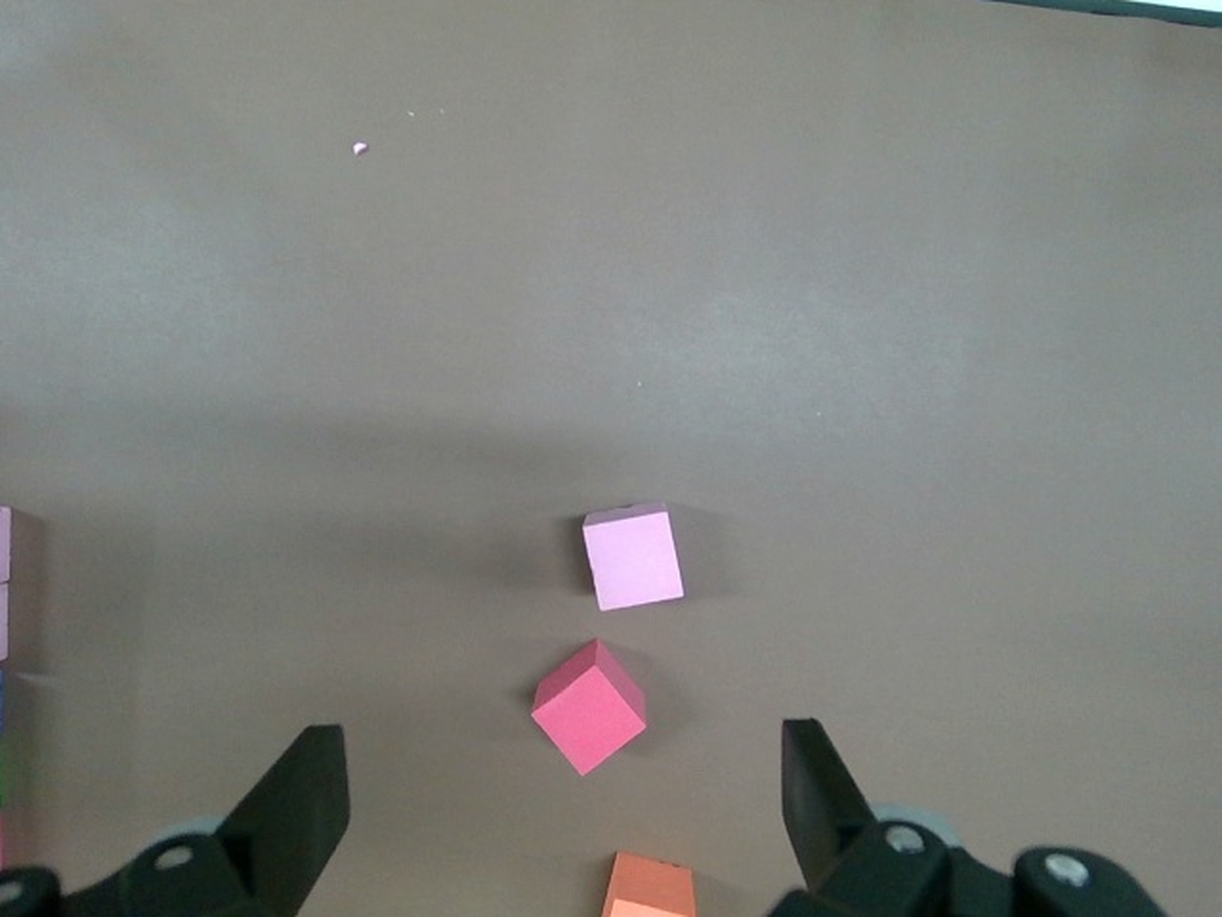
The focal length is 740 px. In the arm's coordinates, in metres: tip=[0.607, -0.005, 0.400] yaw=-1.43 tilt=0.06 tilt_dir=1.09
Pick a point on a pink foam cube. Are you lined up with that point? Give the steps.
Pink foam cube: pixel (587, 705)
Where the gripper would land: (621, 496)
Error right in the image ≈ -0.024 m
Error up in the image ≈ -0.141 m
Image right, in the arm's axes = (cos(yaw), sin(yaw)) = (cos(-1.43), sin(-1.43)) = (0.140, -0.990)
Image up, in the arm's axes = (-sin(yaw), cos(yaw)) = (0.990, 0.140)
Move = error right × image right + error up × image up = -0.024 × (0.140, -0.990) + (-0.141) × (0.990, 0.140) = (-0.143, 0.004) m
Target = tip + move = (0.607, -0.005) + (-0.143, 0.004) = (0.464, -0.001) m
Length of the move = √((-0.143)² + 0.004²) = 0.143 m
Lined up (within 0.02 m)? 0.143 ≥ 0.02, so no
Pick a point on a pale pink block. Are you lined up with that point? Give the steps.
Pale pink block: pixel (631, 543)
Where the gripper would land: (621, 496)
Error right in the image ≈ 0.009 m
Error up in the image ≈ -0.025 m
Image right, in the arm's axes = (cos(yaw), sin(yaw)) = (cos(-1.43), sin(-1.43)) = (0.140, -0.990)
Image up, in the arm's axes = (-sin(yaw), cos(yaw)) = (0.990, 0.140)
Move = error right × image right + error up × image up = 0.009 × (0.140, -0.990) + (-0.025) × (0.990, 0.140) = (-0.023, -0.012) m
Target = tip + move = (0.607, -0.005) + (-0.023, -0.012) = (0.584, -0.017) m
Length of the move = √((-0.023)² + (-0.012)²) = 0.026 m
Lined up (within 0.02 m)? 0.026 ≥ 0.02, so no
